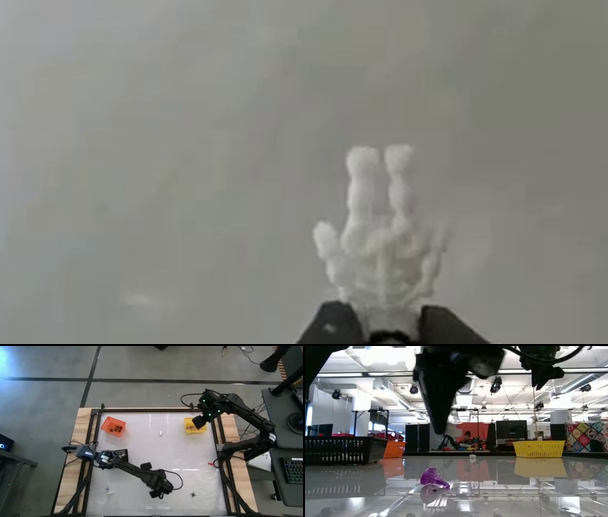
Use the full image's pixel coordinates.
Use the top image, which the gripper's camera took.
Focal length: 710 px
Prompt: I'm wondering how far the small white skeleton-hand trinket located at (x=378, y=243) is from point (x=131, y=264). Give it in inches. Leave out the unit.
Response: 3.3

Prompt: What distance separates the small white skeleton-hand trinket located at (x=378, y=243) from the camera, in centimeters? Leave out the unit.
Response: 11.7

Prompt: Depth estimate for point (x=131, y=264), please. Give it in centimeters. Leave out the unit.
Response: 18.0

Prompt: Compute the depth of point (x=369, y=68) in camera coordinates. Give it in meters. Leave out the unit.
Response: 0.154

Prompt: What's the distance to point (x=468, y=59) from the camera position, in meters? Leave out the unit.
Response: 0.149

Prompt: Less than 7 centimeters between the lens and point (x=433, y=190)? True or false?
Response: False

